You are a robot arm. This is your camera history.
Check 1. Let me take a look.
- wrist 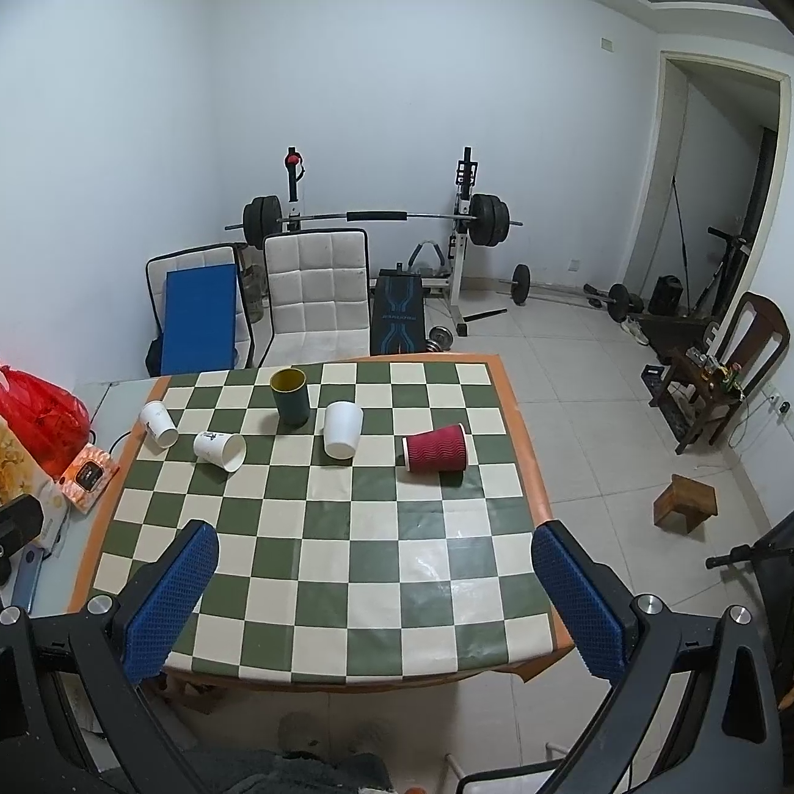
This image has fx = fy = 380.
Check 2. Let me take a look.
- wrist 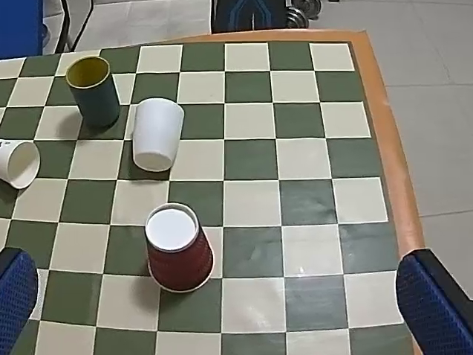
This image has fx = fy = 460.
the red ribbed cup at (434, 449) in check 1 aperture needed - 7 cm
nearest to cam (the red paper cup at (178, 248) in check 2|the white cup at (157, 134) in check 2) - the red paper cup
